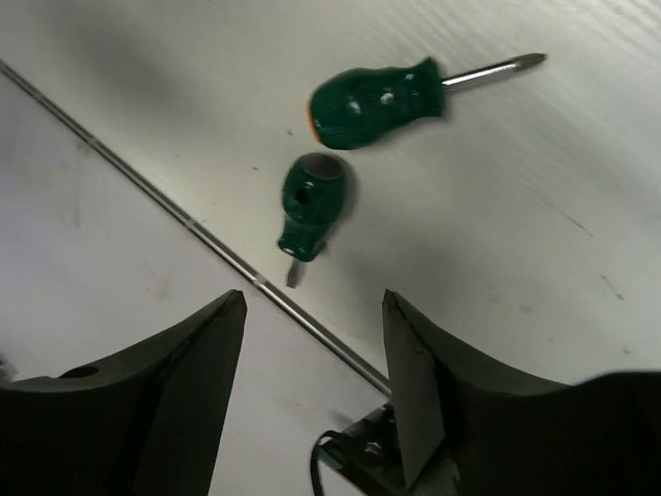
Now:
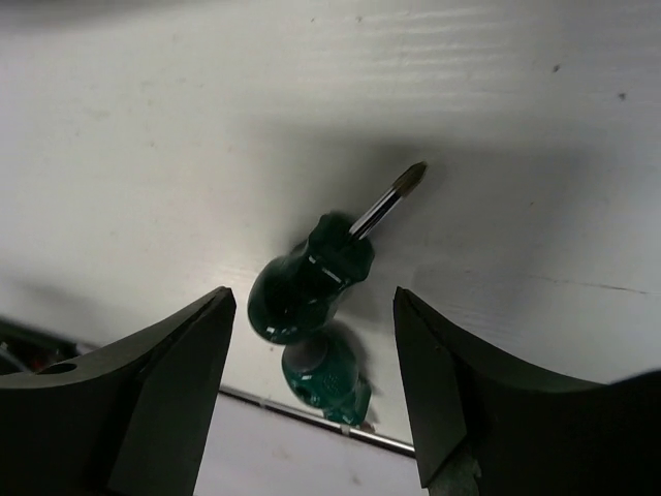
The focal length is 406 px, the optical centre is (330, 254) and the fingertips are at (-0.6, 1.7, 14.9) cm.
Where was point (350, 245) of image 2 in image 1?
[440, 88]
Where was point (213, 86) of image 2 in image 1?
out of view
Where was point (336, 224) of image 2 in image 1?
[436, 68]
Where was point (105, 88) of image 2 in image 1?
out of view
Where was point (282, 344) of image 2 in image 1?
[319, 142]
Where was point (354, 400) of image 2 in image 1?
[318, 239]
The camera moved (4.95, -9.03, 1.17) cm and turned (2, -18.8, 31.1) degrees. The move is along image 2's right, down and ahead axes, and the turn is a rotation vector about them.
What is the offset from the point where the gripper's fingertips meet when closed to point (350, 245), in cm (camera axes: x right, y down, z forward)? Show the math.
Same point in image 1: (440, 88)
Lens distortion: small
With the camera's turn undone = (440, 88) rotated by (-2, 18.8, -31.1) degrees = (476, 13)
Shift in y = 13 − 245 = -232 px
Pixels from centre = 13 − 254 = -241 px
Depth = (focal length × move down − pixels from centre × move ahead) ÷ shift = (406 × (-9.03) − (-241) × 1.17) ÷ (-232) = (-3666.18 − (-281.97)) ÷ (-232) = -3384.21 ÷ (-232) = 14.6 cm
Right of the camera = (x − centre x) × depth ÷ focal length = (350 − 330) × 14.6 ÷ 406 = 0.7 cm
Down from the camera = (y − centre y) × depth ÷ focal length = (245 − 254) × 14.6 ÷ 406 = -0.3 cm
Offset = (right, down, depth) − fingertips = (0.7, -0.3, 14.6) − (-0.6, 1.7, 14.9) = (1.3, -2.0, -0.3) cm
Would closing now pinch that exact spot? maybe
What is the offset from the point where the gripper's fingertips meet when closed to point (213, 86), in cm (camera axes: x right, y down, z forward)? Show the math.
Same point in image 1: out of view, so can't triangulate
Depth ≈ 13.5 cm
Right of the camera = (x − centre x) × depth ÷ focal length = (213 − 330) × 13.5 ÷ 406 = -3.9 cm
Down from the camera = (y − centre y) × depth ÷ focal length = (86 − 254) × 13.5 ÷ 406 = -5.6 cm
Offset = (right, down, depth) − fingertips = (-3.9, -5.6, 13.5) − (-0.6, 1.7, 14.9) = (-3.3, -7.3, -1.4) cm
Would closing now pinch that exact spot? no
